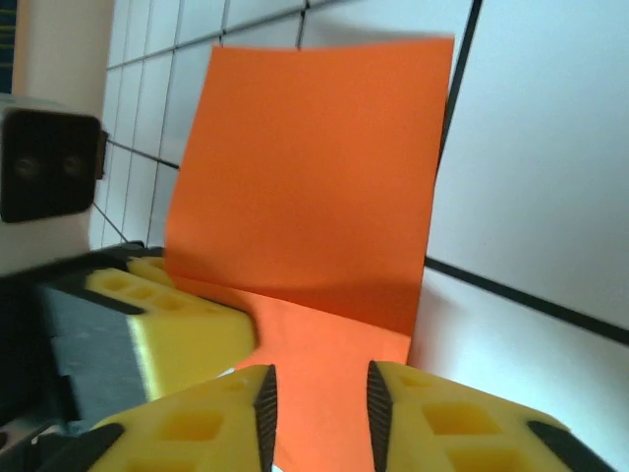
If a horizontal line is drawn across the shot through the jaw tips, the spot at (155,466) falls below it.
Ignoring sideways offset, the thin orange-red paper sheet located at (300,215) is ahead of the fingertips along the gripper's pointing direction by 0.07 m.
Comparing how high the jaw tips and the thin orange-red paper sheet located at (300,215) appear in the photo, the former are lower.
